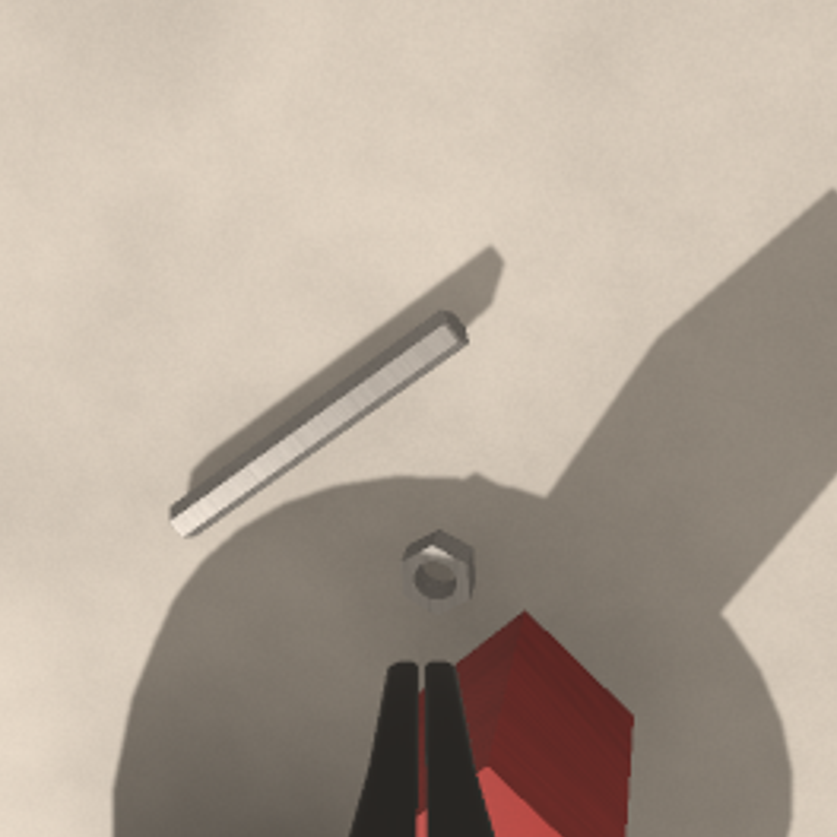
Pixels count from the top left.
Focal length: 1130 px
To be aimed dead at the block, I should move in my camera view down.
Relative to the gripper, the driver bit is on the left.
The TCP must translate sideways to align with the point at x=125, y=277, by 2 inches to the left.
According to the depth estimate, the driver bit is 8 inches from the camera.
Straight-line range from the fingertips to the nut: 4 inches.
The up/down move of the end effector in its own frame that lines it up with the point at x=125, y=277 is 1 inch up.
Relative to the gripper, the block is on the right.
